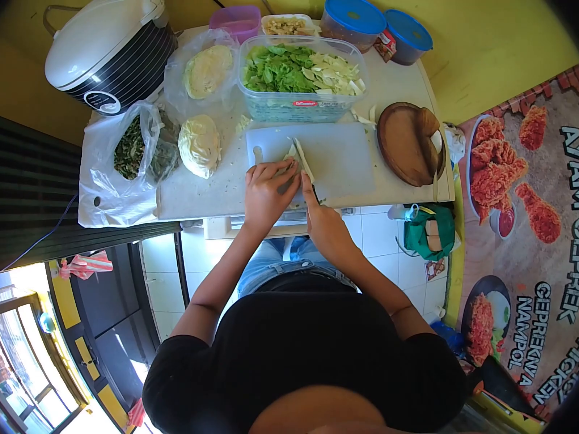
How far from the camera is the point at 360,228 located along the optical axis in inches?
54.96

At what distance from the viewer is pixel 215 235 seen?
1.377 feet

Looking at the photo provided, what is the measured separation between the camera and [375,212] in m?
1.420

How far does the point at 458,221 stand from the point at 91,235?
2107mm

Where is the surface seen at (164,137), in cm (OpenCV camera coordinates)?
(-23.9, -15.3, 35.9)

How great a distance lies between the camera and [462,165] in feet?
4.057

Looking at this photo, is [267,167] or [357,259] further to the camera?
[267,167]

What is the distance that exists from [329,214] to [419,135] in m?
0.295

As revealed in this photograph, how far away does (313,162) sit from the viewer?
41.2cm

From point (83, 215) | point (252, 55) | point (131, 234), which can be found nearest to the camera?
point (252, 55)

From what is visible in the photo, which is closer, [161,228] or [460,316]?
[161,228]

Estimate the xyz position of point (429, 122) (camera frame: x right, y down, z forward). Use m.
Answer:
(0.310, -0.204, 0.383)

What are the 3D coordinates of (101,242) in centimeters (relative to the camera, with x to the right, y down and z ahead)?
(-64.2, 9.2, 55.8)

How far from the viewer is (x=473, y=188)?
1156mm

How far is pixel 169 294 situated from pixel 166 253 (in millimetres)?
278

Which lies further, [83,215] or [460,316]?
[460,316]

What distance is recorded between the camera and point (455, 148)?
1.182 meters

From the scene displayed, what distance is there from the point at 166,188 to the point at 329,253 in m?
0.328

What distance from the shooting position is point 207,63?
334 millimetres

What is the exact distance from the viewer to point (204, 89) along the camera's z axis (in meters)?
0.361

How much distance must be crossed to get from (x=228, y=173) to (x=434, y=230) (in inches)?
51.70

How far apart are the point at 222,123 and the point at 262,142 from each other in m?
0.090

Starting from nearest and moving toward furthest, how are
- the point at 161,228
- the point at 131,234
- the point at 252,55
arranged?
1. the point at 252,55
2. the point at 131,234
3. the point at 161,228
